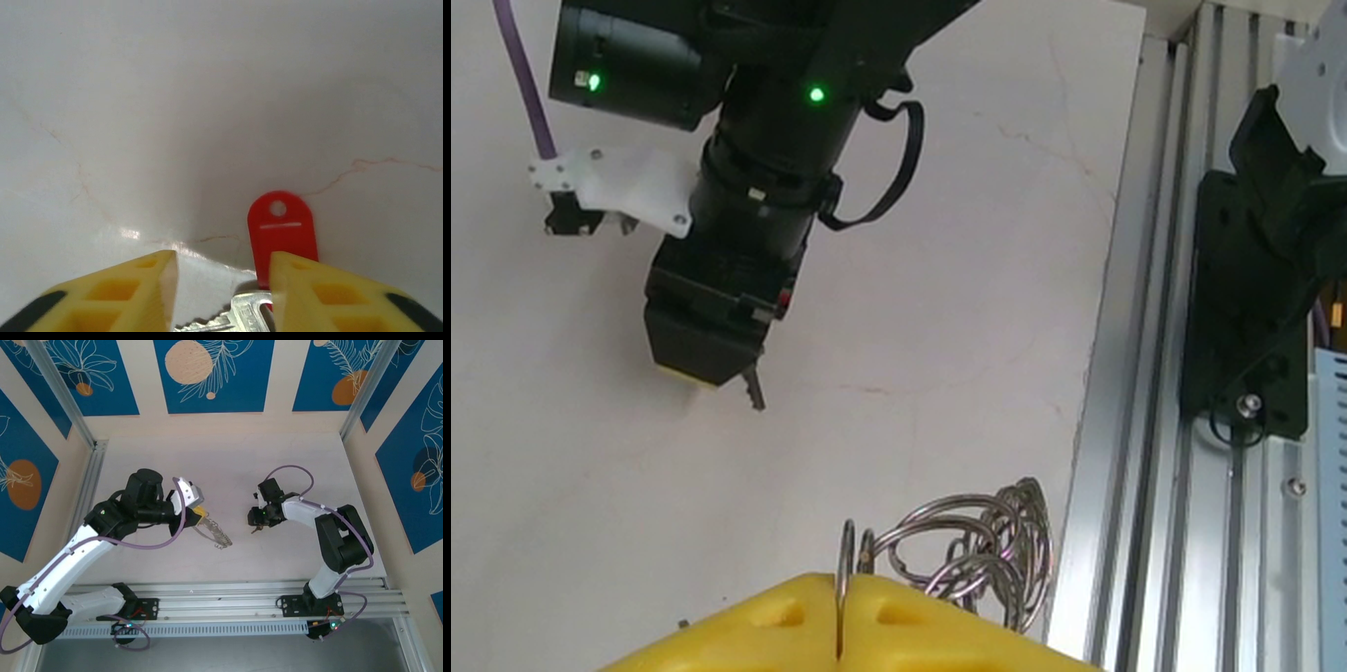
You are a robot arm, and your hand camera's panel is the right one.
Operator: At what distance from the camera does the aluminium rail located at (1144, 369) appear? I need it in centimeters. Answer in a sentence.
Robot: The aluminium rail located at (1144, 369) appears at a camera distance of 48.8 centimeters.
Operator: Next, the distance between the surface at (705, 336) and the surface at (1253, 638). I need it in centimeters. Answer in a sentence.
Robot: The Euclidean distance from the surface at (705, 336) to the surface at (1253, 638) measures 31.3 centimeters.
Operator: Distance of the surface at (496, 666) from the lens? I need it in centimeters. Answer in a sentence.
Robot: The surface at (496, 666) sits 35.3 centimeters from the camera.
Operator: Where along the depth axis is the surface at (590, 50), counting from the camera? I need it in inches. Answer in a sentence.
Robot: The estimated depth of the surface at (590, 50) from the camera is 10.4 inches.
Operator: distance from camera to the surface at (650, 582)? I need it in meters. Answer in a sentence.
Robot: The camera sees the surface at (650, 582) at a depth of 0.383 meters.
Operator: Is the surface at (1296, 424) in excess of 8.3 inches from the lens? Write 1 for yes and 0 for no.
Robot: 1
